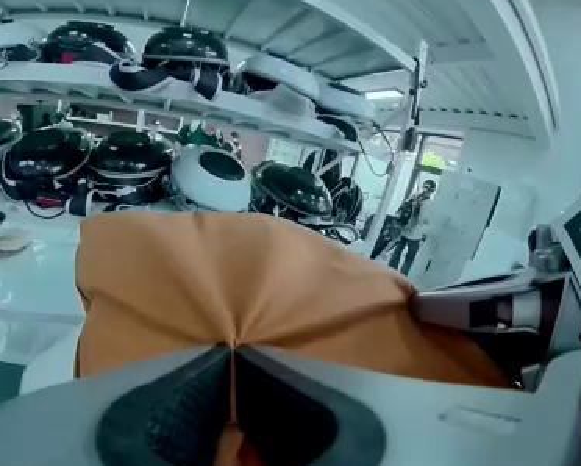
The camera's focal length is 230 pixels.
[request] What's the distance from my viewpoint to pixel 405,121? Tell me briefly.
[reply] The picture puts pixel 405,121 at a depth of 3.2 feet.
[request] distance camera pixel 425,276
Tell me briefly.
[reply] Pixel 425,276 is at a depth of 11.6 feet.
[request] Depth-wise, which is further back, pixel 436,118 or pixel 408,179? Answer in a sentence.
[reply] Out of pixel 436,118 and pixel 408,179, the one further from the camera is pixel 408,179.
